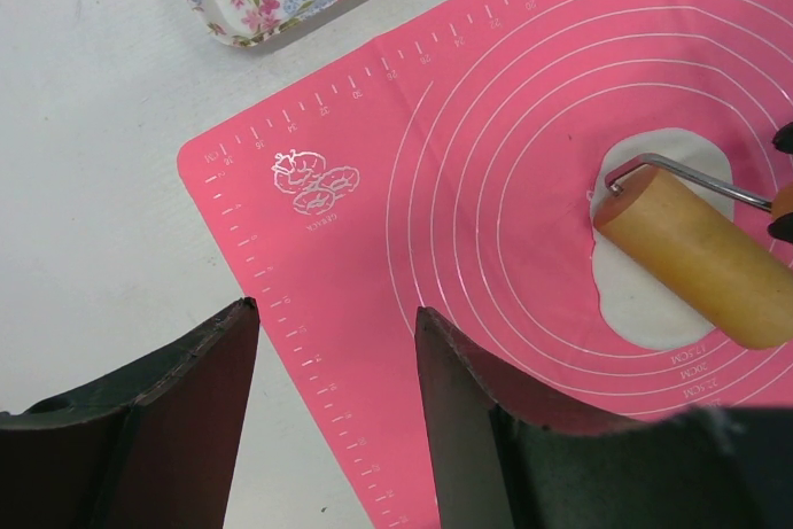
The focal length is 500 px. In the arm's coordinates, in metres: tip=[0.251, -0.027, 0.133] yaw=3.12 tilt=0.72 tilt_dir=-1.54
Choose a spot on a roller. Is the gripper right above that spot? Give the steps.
Roller: at (699, 254)
Going straight down, the gripper lands at: (352, 252)
Gap right in the image ~ 0.157 m
Gap up in the image ~ 0.008 m
Image right, in the arm's axes = (cos(yaw), sin(yaw)) = (cos(3.12), sin(3.12)) = (-1.000, 0.022)
Image up, in the arm's axes = (-sin(yaw), cos(yaw)) = (-0.022, -1.000)
Move = gap right * image right + gap up * image up = 0.157 * (-1.000, 0.022) + 0.008 * (-0.022, -1.000) = (-0.157, -0.005) m
New position = tip + move = (0.251, -0.027) + (-0.157, -0.005) = (0.094, -0.032) m
Length of the move = sqrt((-0.157)**2 + (-0.005)**2) = 0.157 m
Lined up (within 0.02 m)? 0.157 >= 0.02, so no
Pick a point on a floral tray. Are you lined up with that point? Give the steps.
Floral tray: at (250, 7)
Going straight down, the gripper lands at: (352, 252)
Gap right in the image ~ -0.054 m
Gap up in the image ~ 0.126 m
Image right, in the arm's axes = (cos(yaw), sin(yaw)) = (cos(3.12), sin(3.12)) = (-1.000, 0.022)
Image up, in the arm's axes = (-sin(yaw), cos(yaw)) = (-0.022, -1.000)
Move = gap right * image right + gap up * image up = -0.054 * (-1.000, 0.022) + 0.126 * (-0.022, -1.000) = (0.051, -0.127) m
New position = tip + move = (0.251, -0.027) + (0.051, -0.127) = (0.302, -0.154) m
Length of the move = sqrt(0.051**2 + (-0.127)**2) = 0.137 m
Lined up (within 0.02 m)? 0.137 >= 0.02, so no
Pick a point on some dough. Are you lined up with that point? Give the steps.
Dough: at (652, 319)
Going straight down, the gripper lands at: (352, 252)
Gap right in the image ~ 0.166 m
Gap up in the image ~ -0.035 m
Image right, in the arm's axes = (cos(yaw), sin(yaw)) = (cos(3.12), sin(3.12)) = (-1.000, 0.022)
Image up, in the arm's axes = (-sin(yaw), cos(yaw)) = (-0.022, -1.000)
Move = gap right * image right + gap up * image up = 0.166 * (-1.000, 0.022) + (-0.035) * (-0.022, -1.000) = (-0.165, 0.039) m
New position = tip + move = (0.251, -0.027) + (-0.165, 0.039) = (0.086, 0.012) m
Length of the move = sqrt((-0.165)**2 + 0.039**2) = 0.170 m
Lined up (within 0.02 m)? 0.170 >= 0.02, so no
